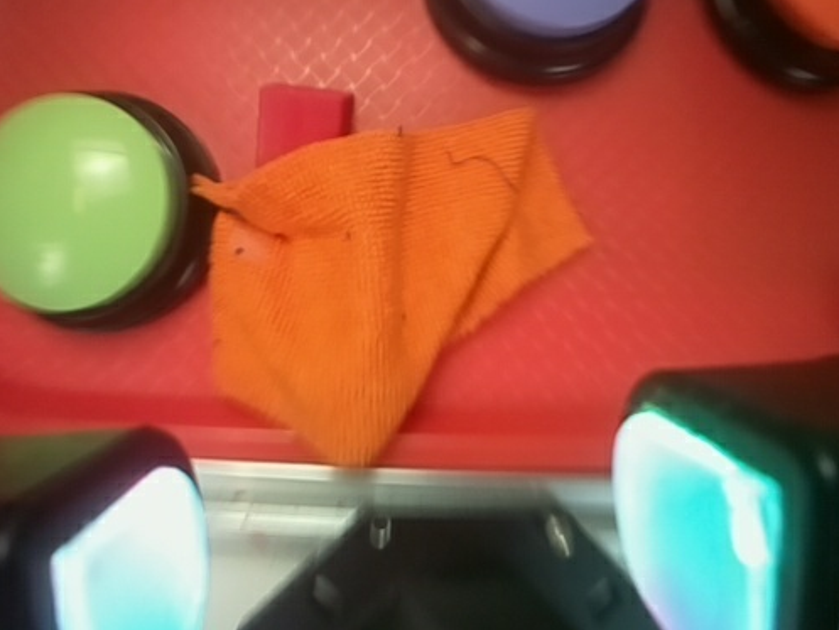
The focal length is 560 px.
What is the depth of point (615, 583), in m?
0.173
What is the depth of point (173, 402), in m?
0.211
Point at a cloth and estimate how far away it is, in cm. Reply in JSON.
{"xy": [373, 277], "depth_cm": 19.6}
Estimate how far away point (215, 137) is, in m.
0.218
